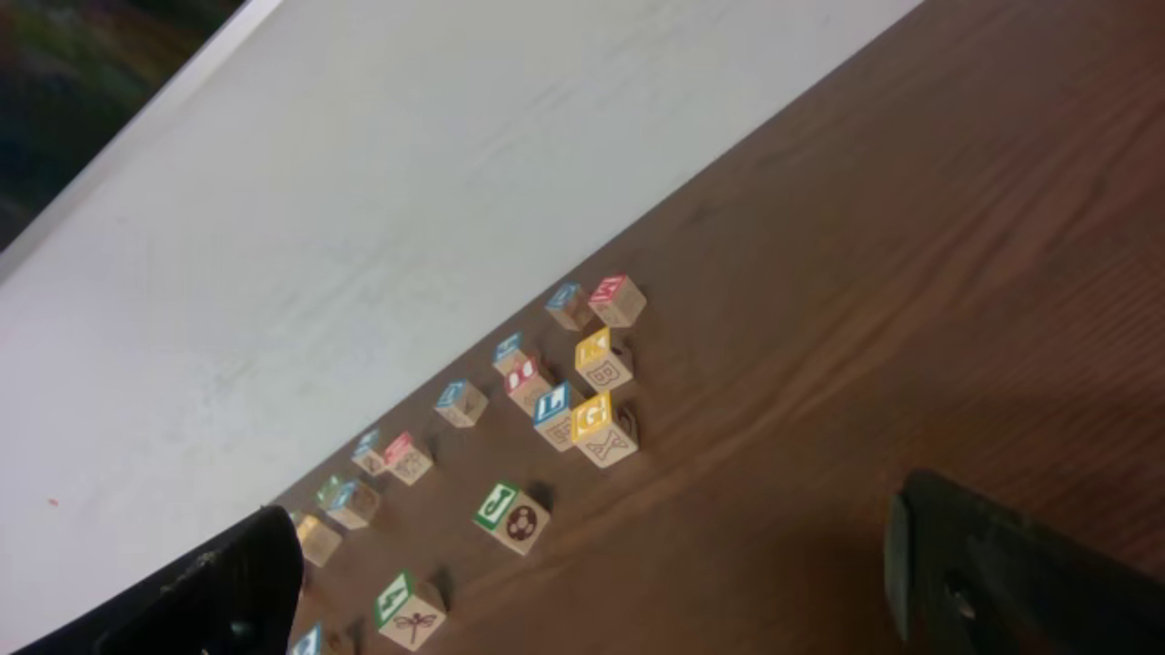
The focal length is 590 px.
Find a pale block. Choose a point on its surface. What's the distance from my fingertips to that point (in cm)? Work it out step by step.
Where the fingertips would meet: pixel (575, 541), depth ≈ 9.5 cm
Pale block: pixel (512, 517), depth ≈ 36.1 cm
Forward = object depth − fingertip depth = 36.1 − 9.5 = 26.6 cm
Right of the fingertips ≈ -3.9 cm
Down from the fingertips ≈ 8.3 cm
Straight-line distance = √(forward² + right² + down²) = √(26.6² + (-3.9)² + 8.3²) = 28.1 cm
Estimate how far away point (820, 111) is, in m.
0.528
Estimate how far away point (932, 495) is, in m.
0.083
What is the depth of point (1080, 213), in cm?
28.0
